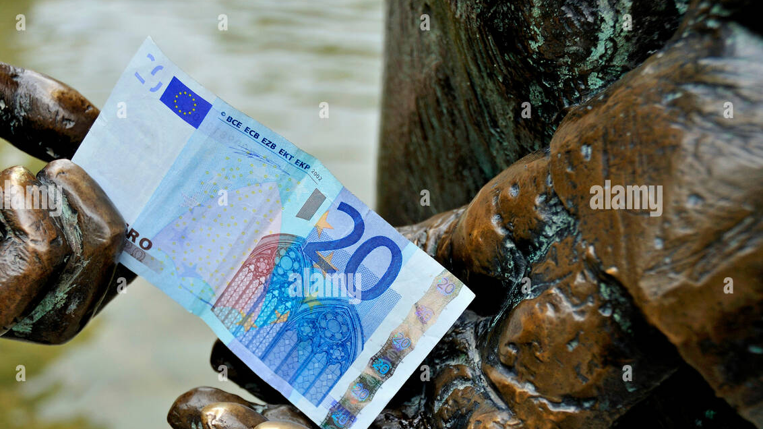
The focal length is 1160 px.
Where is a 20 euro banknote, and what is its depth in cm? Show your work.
Pixel: (266, 248)
Edge pixels: (108, 98), (406, 378)
Span in the image = sqrt((406 - 108)**2 + (378 - 98)**2) = 409 px
Real span ~ 13.0 cm
Depth = focal length * real span / span in the image = 1160 * 13.0 / 409 = 36.9 cm
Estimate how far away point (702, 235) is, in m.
0.284
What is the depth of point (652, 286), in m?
0.290
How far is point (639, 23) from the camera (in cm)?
31.5
